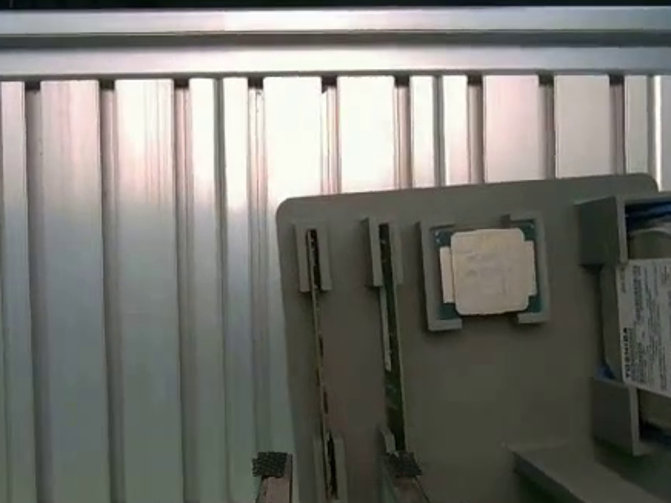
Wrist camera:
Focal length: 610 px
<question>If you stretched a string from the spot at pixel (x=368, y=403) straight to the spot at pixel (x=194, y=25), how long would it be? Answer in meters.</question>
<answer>0.220 m</answer>
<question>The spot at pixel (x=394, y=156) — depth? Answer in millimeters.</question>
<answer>332 mm</answer>
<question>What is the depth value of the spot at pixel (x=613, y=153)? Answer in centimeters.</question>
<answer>34.2 cm</answer>
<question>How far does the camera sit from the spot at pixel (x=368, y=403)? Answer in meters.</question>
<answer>0.314 m</answer>
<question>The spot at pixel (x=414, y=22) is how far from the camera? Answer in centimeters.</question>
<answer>33.5 cm</answer>
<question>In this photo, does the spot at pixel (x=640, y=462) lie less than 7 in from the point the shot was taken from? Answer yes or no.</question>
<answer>no</answer>
